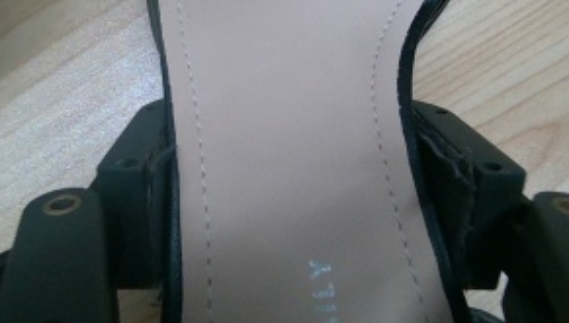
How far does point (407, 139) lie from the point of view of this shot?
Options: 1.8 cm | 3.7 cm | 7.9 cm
7.9 cm
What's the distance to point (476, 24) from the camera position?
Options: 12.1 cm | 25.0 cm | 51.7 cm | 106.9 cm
12.1 cm
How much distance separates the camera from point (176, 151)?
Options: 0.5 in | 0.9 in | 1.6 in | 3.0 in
3.0 in
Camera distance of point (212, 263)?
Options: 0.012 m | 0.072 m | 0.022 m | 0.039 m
0.072 m
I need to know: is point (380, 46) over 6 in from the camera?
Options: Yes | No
No
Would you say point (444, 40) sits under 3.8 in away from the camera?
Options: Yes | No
No
